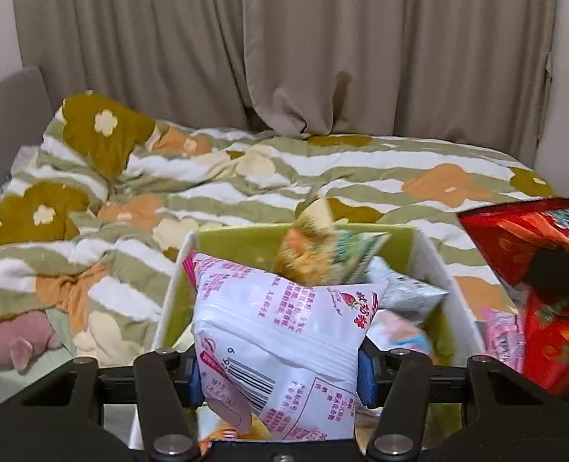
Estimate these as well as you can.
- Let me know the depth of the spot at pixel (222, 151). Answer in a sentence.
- The distance between the lens and the spot at pixel (222, 151) is 1088 mm.
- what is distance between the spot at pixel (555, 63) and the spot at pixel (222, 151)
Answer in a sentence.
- The Euclidean distance from the spot at pixel (555, 63) to the spot at pixel (222, 151) measures 1318 mm.
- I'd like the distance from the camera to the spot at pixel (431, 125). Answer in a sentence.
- From where the picture was taken, the spot at pixel (431, 125) is about 1362 mm away.
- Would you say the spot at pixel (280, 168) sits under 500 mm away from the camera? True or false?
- False.
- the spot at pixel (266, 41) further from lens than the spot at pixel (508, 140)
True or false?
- False.
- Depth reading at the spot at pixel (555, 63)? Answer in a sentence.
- The spot at pixel (555, 63) has a depth from the camera of 1072 mm.
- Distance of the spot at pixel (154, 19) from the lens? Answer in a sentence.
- The range from the camera to the spot at pixel (154, 19) is 1136 mm.
